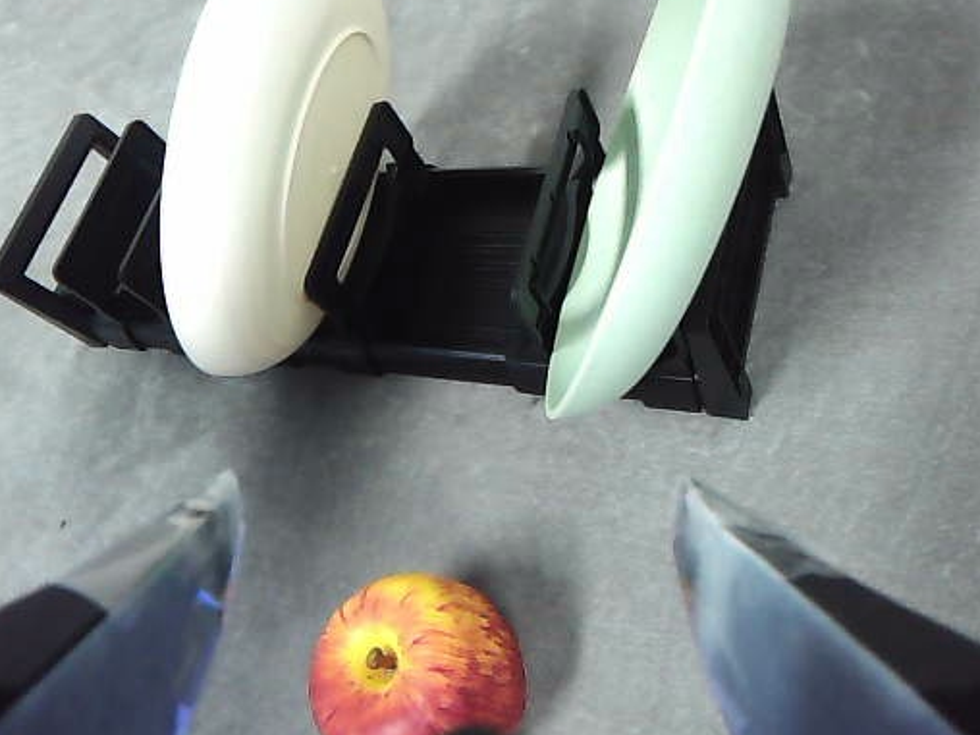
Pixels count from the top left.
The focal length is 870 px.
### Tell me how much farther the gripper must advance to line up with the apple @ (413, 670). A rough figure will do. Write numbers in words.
one hundred twelve millimetres

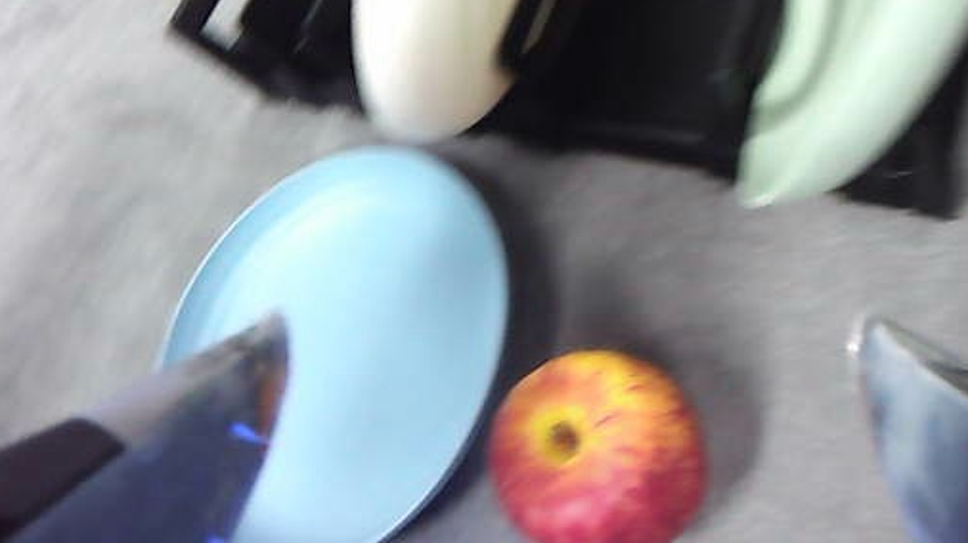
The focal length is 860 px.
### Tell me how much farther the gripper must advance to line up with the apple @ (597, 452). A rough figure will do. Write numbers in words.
one hundred eleven millimetres

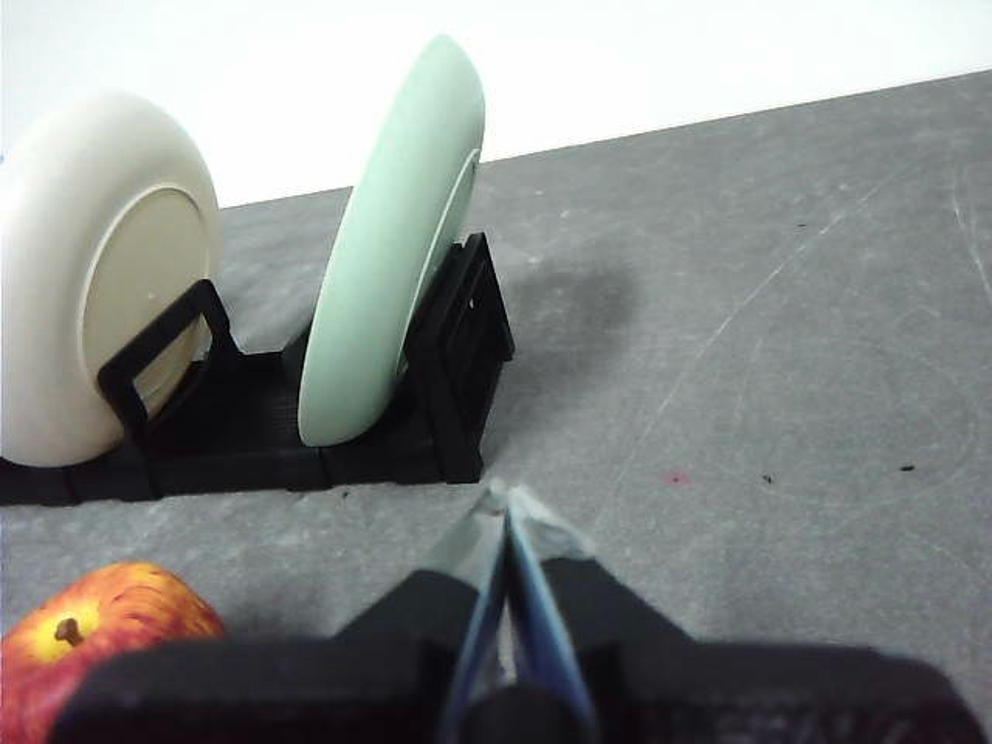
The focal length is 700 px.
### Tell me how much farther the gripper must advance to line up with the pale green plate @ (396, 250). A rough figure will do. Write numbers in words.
one hundred thirty-six millimetres

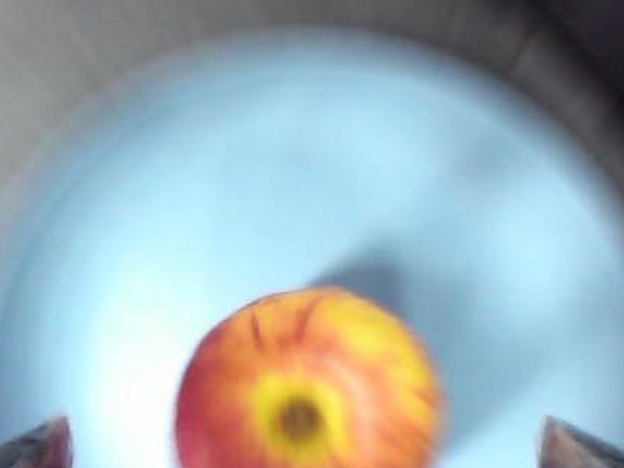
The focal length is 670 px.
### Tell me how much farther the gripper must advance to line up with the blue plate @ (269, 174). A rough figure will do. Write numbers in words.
ninety-seven millimetres

